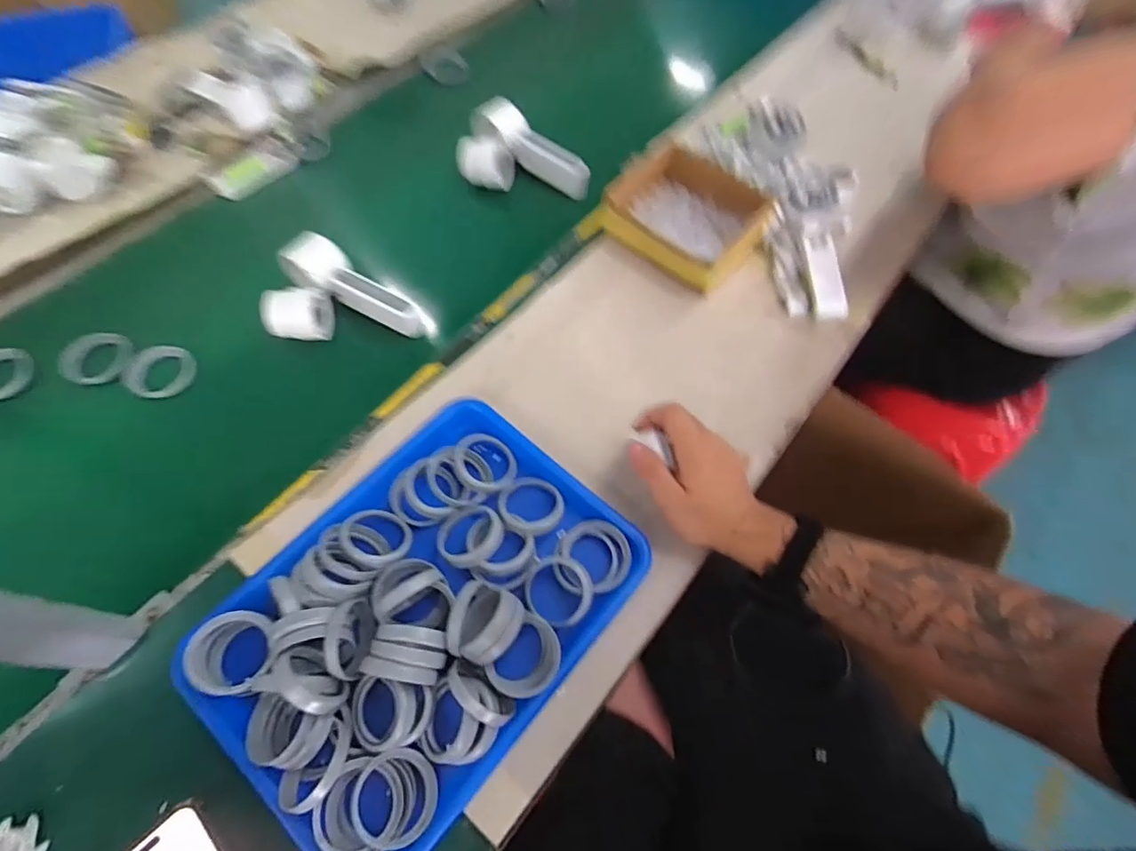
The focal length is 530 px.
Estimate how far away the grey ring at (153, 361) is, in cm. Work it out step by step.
Opposite edges: (123, 372), (197, 372)
Physical size: about 7.8 cm
Apparent size = 197 - 123 = 74 px
Depth = focal length * physical size / apparent size = 530 * 7.8 / 74 = 55.9 cm
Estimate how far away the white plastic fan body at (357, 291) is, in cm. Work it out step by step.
Opposite edges: (288, 243), (418, 338)
Physical size: about 17.8 cm
Apparent size = sqrt((418 - 288)^2 + (338 - 243)^2) = 161 px
Depth = focal length * physical size / apparent size = 530 * 17.8 / 161 = 58.6 cm
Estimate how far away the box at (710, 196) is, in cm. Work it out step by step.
Opposite edges: (622, 173), (750, 254)
Physical size: about 18.3 cm
Apparent size = sqrt((750 - 622)^2 + (254 - 173)^2) = 151 px
Depth = focal length * physical size / apparent size = 530 * 18.3 / 151 = 64.2 cm
